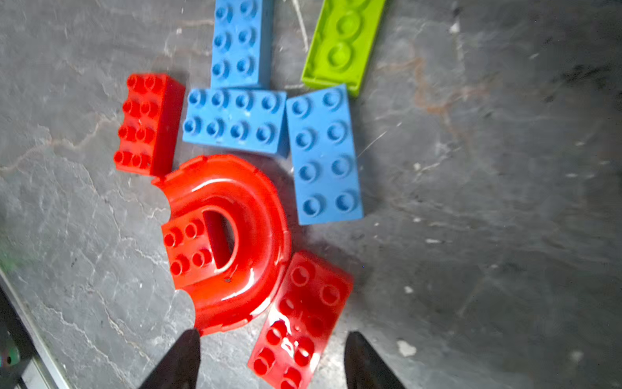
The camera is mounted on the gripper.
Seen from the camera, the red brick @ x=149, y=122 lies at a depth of 16.0 centimeters.
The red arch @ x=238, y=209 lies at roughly 14.9 centimeters from the camera.
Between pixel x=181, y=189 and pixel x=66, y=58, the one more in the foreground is pixel x=181, y=189.
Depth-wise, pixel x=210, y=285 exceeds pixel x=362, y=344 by 7.0 centimeters.
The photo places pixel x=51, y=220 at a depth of 20.0 centimeters.
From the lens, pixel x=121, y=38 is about 19.4 centimeters away.
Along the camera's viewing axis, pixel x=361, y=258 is 14.7 centimeters out.
